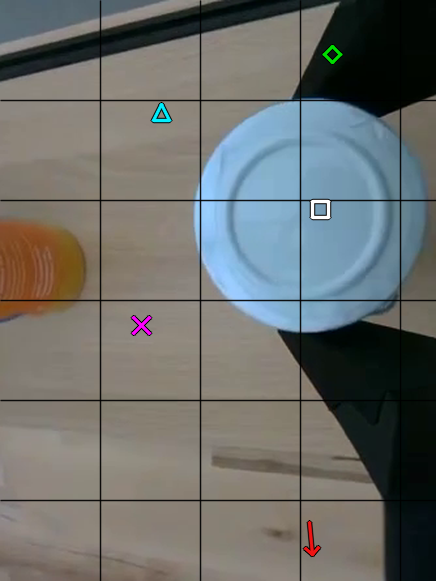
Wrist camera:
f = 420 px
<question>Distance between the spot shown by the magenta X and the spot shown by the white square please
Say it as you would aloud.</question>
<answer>six inches</answer>
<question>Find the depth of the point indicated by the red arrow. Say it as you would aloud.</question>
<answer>fourteen inches</answer>
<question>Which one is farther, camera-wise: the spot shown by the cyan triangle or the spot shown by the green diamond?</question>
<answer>the spot shown by the cyan triangle</answer>
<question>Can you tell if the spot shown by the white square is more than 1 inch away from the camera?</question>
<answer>yes</answer>
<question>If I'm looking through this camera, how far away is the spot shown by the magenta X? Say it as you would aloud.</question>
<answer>nine inches</answer>
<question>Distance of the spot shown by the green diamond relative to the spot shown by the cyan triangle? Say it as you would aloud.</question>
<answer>six inches</answer>
